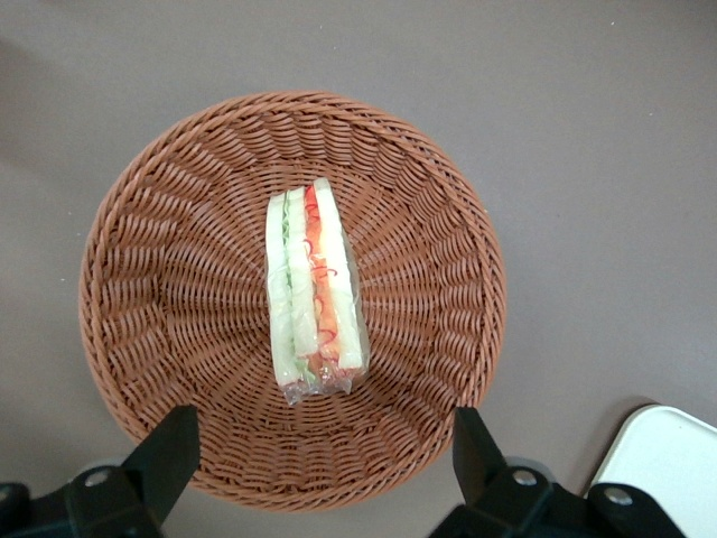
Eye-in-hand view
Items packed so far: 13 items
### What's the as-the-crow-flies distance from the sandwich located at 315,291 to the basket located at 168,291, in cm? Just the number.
14.5

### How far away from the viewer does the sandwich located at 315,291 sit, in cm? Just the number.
25.6

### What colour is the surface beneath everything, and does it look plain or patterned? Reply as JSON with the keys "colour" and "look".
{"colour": "grey", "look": "plain"}

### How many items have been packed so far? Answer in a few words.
13 items

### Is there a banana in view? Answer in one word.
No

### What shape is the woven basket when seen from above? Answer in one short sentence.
The basket is round.

